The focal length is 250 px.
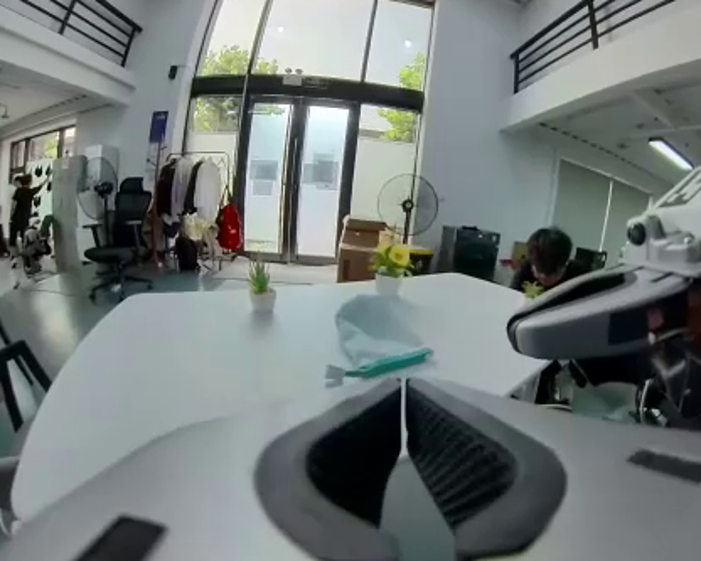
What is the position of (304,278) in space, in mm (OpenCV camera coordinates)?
(-592, -18, 3273)

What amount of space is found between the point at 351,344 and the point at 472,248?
8.893 ft

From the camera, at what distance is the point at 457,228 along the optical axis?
275.2cm

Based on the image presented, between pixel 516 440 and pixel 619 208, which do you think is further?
pixel 619 208

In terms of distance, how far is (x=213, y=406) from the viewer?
0.309 metres

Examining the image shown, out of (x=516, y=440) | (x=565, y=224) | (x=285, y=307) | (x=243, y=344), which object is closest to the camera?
(x=516, y=440)

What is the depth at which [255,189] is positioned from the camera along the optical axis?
11.607ft

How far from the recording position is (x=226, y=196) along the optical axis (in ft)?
11.012

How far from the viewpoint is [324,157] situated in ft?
11.142

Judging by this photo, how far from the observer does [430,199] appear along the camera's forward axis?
3.136 meters

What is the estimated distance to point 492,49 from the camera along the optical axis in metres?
2.425

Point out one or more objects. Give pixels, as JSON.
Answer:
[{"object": "windows", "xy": [304, 123]}]

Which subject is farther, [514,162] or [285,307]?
[514,162]

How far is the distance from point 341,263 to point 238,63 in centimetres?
334.4

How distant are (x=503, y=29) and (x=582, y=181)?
9.433ft

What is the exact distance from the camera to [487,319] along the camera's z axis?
1.955 ft

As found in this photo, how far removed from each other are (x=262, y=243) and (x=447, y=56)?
151.12 inches

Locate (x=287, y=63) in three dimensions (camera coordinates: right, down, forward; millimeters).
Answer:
(-1042, -3042, 2903)
